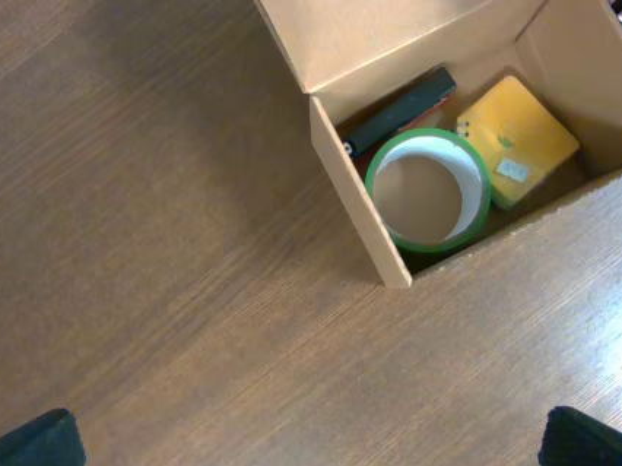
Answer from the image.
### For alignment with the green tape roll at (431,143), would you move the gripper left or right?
I'm going with right.

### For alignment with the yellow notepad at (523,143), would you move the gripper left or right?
I'm going with right.

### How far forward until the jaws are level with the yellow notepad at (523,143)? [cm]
Looks like 29.2 centimeters.

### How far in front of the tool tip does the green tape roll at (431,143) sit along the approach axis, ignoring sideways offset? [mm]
284 millimeters forward.

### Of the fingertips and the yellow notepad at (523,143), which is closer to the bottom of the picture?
The fingertips are nearer the bottom of the picture than the yellow notepad at (523,143).

